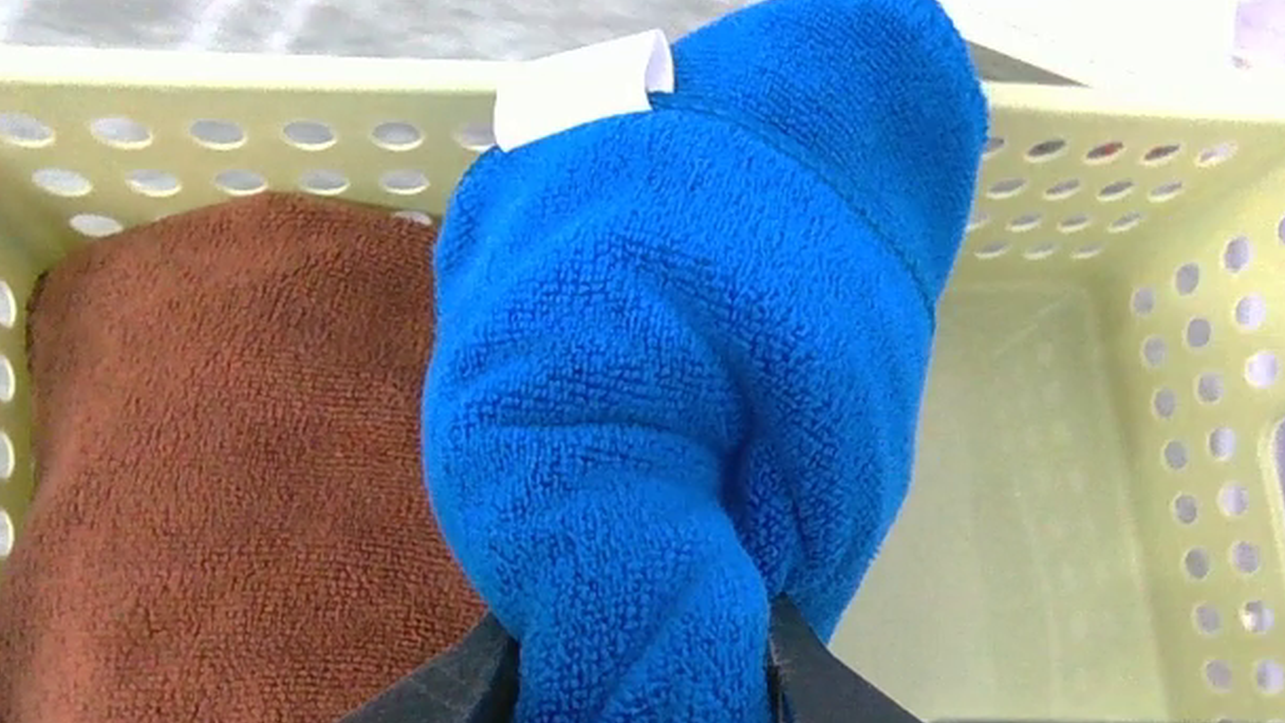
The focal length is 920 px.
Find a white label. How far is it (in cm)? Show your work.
Position in the image: (592, 83)
Edges: (496, 112), (673, 61)
Span in pixels = √((673 - 496)² + (112 - 61)²) = 184 px
True span ≈ 2.6 cm
Depth = focal length · true span / span in pixels = 920 · 2.6 / 184 = 13.0 cm
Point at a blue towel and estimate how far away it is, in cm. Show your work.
Position in the image: (698, 252)
Edges: (426, 421), (888, 525)
Span in pixels = √((888 - 426)² + (525 - 421)²) = 474 px
True span ≈ 6.5 cm
Depth = focal length · true span / span in pixels = 920 · 6.5 / 474 = 12.6 cm
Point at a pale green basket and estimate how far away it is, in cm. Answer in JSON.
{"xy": [1083, 595], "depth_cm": 25.1}
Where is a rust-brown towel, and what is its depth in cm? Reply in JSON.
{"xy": [231, 586], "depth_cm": 16.5}
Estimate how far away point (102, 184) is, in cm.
17.5
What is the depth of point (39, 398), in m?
0.190
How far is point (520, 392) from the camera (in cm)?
10.9
